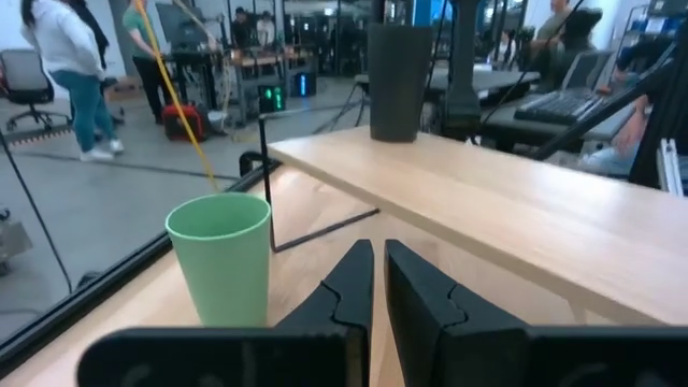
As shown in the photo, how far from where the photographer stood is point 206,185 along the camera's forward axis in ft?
9.72

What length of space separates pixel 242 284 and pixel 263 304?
0.05 meters

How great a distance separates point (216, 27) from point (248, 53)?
0.47 metres

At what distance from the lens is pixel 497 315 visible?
0.199 feet

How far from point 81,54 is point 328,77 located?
273.8 centimetres

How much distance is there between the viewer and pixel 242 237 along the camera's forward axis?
27.1cm

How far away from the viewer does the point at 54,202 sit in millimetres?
2589

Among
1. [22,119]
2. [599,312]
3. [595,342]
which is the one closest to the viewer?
[595,342]

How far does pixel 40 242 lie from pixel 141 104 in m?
3.58

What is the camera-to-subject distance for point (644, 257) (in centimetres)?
19.9

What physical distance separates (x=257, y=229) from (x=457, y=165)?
20.2cm

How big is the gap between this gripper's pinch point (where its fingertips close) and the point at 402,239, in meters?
0.40

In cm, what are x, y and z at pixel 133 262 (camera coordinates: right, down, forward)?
(-25.8, 7.8, 41.8)

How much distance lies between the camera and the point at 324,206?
0.60 metres

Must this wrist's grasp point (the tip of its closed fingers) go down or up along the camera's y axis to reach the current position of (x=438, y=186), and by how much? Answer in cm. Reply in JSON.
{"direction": "up", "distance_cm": 2.9}

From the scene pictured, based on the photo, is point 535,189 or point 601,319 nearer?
point 535,189

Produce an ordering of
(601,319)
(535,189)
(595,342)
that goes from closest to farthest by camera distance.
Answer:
(595,342), (535,189), (601,319)

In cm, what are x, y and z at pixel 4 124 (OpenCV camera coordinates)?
(-415.9, -90.5, 419.5)

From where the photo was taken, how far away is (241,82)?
4665 millimetres

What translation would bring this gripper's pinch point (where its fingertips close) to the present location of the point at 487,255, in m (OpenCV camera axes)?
(0.076, 0.016, 0.104)

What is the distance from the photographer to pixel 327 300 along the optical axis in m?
0.07

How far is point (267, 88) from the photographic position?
15.948 ft

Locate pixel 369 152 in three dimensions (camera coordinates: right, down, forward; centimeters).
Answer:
(2.5, -5.1, 38.7)

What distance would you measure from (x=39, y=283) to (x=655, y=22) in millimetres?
4499

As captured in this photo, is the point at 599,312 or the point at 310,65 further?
the point at 310,65

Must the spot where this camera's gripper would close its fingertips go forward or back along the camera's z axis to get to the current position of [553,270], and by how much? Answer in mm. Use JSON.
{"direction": "forward", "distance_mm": 78}

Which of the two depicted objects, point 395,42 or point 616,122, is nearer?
point 395,42
